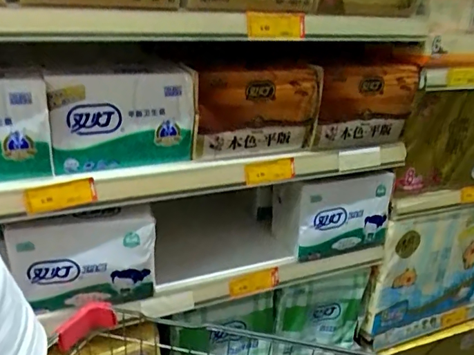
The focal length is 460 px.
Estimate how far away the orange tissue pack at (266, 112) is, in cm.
79.5
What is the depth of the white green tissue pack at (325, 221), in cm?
99.3
